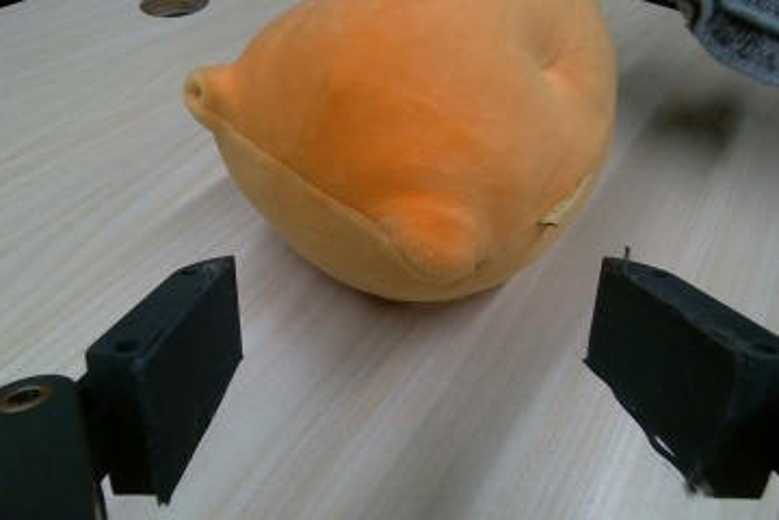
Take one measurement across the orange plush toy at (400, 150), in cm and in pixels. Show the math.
Real size ≈ 13.0 cm
Opposite edges: (219, 150), (609, 150)
Apparent size = 609 - 219 = 390 px
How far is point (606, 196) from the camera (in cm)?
23.3
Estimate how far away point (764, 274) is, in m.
0.204
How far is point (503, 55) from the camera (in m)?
0.130
